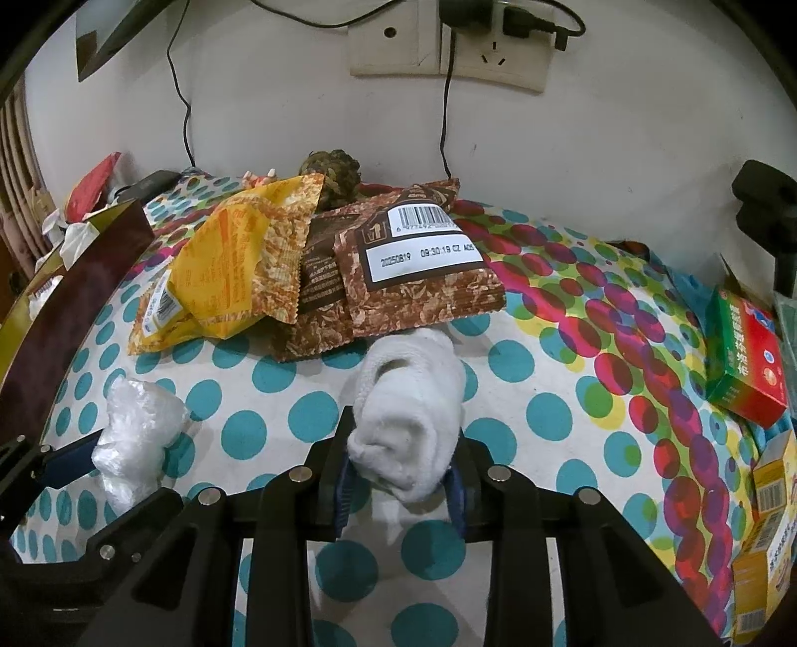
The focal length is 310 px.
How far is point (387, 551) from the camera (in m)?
0.094
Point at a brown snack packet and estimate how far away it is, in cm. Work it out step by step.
Location: (411, 270)
Opposite edges: (341, 274), (472, 244)
Apparent size = sqrt((472 - 341)**2 + (274 - 244)**2) = 134 px
Actual size ~ 5.8 cm
Depth = focal length * actual size / apparent size = 310 * 5.8 / 134 = 13.4 cm
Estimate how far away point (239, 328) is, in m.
0.132
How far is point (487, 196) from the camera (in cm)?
25.4
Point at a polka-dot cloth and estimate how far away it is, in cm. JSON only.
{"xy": [585, 385], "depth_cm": 13.6}
